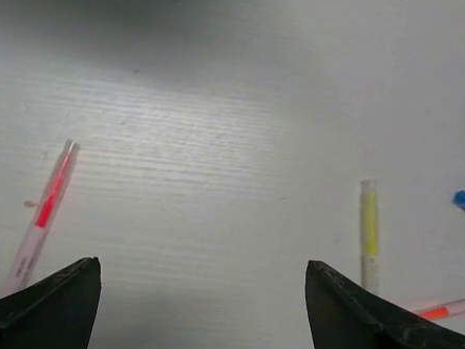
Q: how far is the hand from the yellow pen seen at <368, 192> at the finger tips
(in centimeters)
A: Looks like 18.9 cm.
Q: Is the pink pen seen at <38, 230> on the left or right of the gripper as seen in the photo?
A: I'm going with left.
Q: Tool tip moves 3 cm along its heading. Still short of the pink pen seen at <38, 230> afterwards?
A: yep
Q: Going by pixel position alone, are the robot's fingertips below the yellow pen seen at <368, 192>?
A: Yep.
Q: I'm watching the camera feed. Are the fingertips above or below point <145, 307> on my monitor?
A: The fingertips appear above point <145, 307> in the shot.
